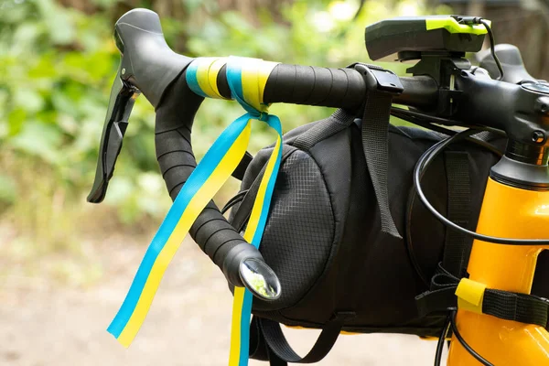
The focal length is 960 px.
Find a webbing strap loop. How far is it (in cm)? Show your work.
Position in the image: (378, 135)
Edges: (376, 69), (383, 231)
Apparent span = sqrt((383 - 376)^2 + (231 - 69)^2) = 162 px
Physical span ≈ 12.9 cm
Depth = focal length * physical span / apparent span = 960 * 12.9 / 162 = 76.4 cm
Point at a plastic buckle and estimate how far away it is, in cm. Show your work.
Position in the image: (380, 79)
Edges: (354, 67), (403, 90)
Apparent span = sqrt((403 - 354)^2 + (90 - 67)^2) = 54 px
Physical span ≈ 4.3 cm
Depth = focal length * physical span / apparent span = 960 * 4.3 / 54 = 76.4 cm
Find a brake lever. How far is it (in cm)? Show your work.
Position in the image: (113, 133)
Edges: (96, 202), (122, 67)
Apparent span = sqrt((122 - 96)^2 + (202 - 67)^2) = 137 px
Physical span ≈ 12.0 cm
Depth = focal length * physical span / apparent span = 960 * 12.0 / 137 = 84.1 cm
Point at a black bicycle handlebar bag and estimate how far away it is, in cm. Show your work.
Position in the image: (349, 225)
Edges: (252, 305), (505, 140)
Apparent span = sqrt((505 - 252)^2 + (305 - 140)^2) = 302 px
Physical span ≈ 25.0 cm
Depth = focal length * physical span / apparent span = 960 * 25.0 / 302 = 79.5 cm
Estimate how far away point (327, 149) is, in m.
0.781
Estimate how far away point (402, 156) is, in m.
0.820
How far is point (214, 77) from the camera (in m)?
0.747
